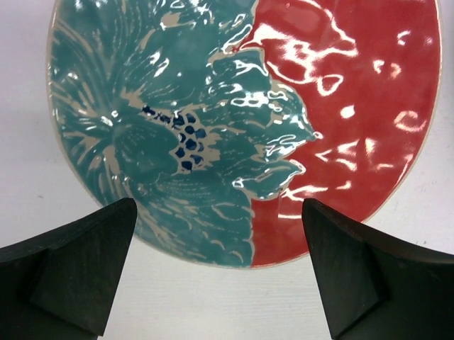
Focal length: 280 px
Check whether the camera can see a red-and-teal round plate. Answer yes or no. Yes
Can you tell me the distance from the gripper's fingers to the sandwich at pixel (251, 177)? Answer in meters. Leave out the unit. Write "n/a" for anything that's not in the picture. n/a
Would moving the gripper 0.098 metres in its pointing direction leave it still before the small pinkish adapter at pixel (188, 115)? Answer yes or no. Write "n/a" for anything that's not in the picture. n/a
